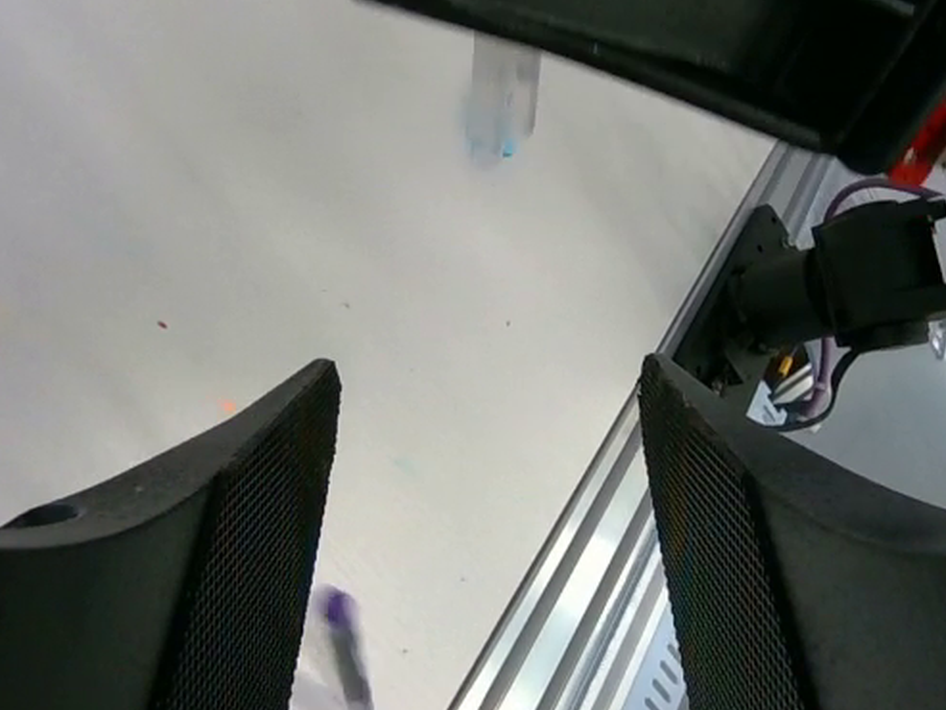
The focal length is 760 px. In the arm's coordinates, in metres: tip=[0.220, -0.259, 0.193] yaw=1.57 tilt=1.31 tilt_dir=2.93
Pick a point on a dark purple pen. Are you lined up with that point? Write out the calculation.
Dark purple pen: at (338, 611)
Going straight down, the gripper lands at: (188, 464)
Error right in the image ≈ 0.069 m
Error up in the image ≈ -0.054 m
Image right, in the arm's axes = (cos(yaw), sin(yaw)) = (cos(1.57), sin(1.57)) = (0.001, 1.000)
Image up, in the arm's axes = (-sin(yaw), cos(yaw)) = (-1.000, 0.001)
Move = error right × image right + error up × image up = 0.069 × (0.001, 1.000) + (-0.054) × (-1.000, 0.001) = (0.054, 0.069) m
Target = tip + move = (0.220, -0.259) + (0.054, 0.069) = (0.274, -0.190) m
Length of the move = √(0.054² + 0.069²) = 0.088 m
Lined up (within 0.02 m)? 0.088 ≥ 0.02, so no
